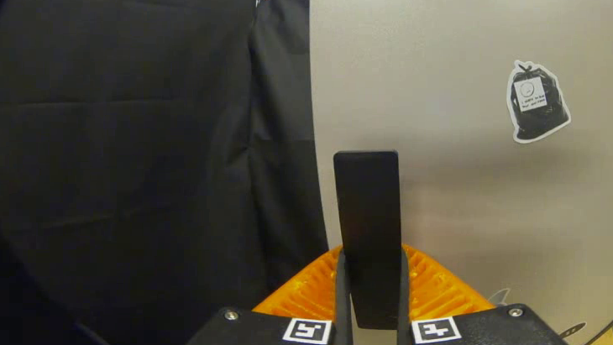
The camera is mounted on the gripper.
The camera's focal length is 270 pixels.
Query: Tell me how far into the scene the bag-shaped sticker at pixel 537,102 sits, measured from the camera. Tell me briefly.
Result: The depth is 11.1 cm.
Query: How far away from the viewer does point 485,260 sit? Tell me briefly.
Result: About 15.3 cm.
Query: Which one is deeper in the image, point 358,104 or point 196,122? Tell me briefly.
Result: Point 196,122 lies farther out.
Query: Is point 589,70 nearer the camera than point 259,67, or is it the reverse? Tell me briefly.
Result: Point 589,70 is in front.
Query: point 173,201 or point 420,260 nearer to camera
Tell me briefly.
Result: Point 420,260.
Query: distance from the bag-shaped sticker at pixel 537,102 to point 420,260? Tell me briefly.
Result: roughly 12.3 cm
